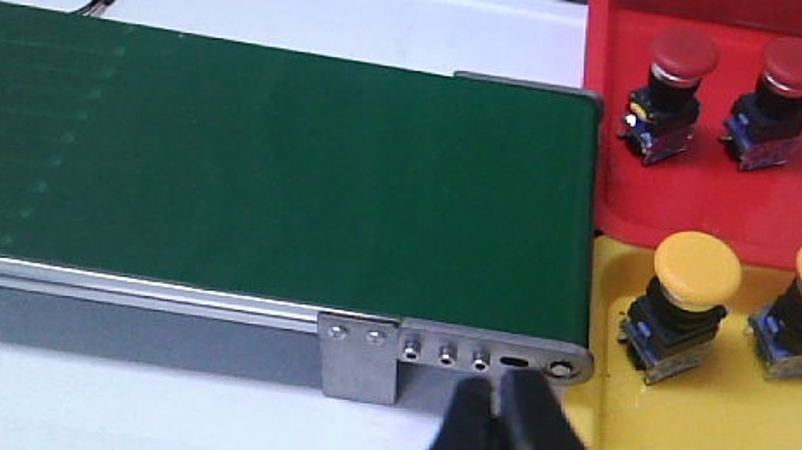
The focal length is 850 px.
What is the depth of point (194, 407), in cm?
38.3
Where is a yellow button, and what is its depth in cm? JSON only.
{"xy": [698, 270], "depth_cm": 36.1}
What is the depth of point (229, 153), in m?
0.386
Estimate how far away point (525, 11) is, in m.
0.590
